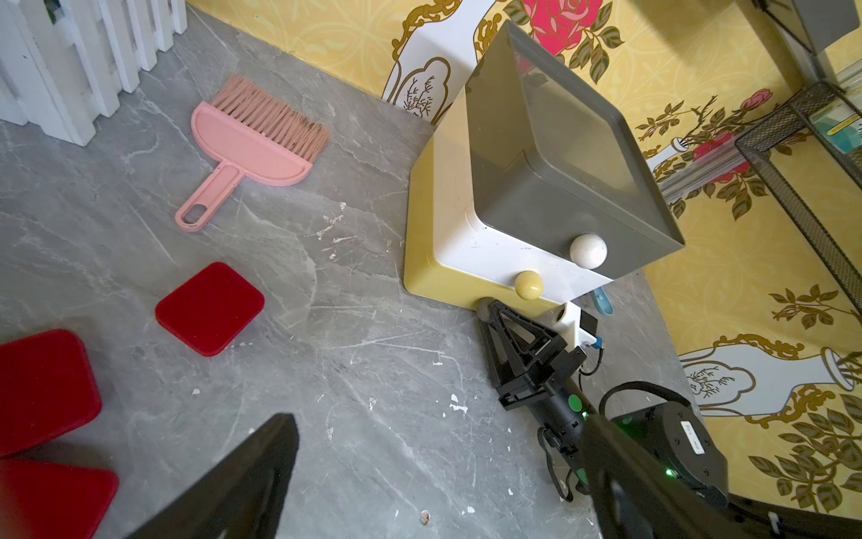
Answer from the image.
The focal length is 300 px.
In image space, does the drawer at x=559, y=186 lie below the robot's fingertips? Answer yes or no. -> No
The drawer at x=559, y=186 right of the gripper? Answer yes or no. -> Yes
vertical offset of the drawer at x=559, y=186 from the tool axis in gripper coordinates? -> 1.4 in up
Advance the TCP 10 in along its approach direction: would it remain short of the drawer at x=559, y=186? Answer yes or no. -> No
